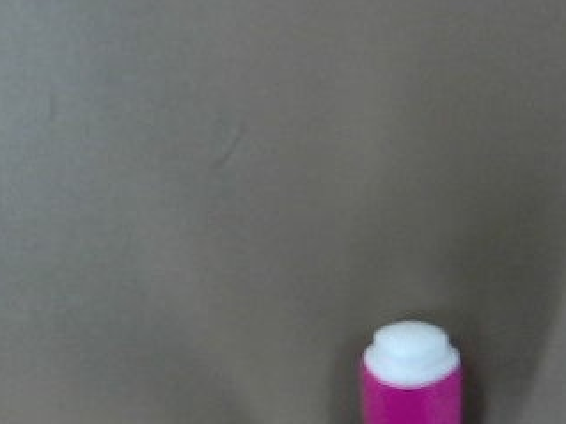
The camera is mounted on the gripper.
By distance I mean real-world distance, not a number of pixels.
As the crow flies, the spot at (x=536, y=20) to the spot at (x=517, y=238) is 34 mm.
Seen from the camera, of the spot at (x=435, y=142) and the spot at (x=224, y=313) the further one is the spot at (x=224, y=313).
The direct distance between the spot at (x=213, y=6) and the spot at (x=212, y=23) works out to 3 mm.
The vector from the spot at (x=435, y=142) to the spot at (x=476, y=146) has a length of 6 mm.
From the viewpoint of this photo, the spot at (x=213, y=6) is 122 mm away.
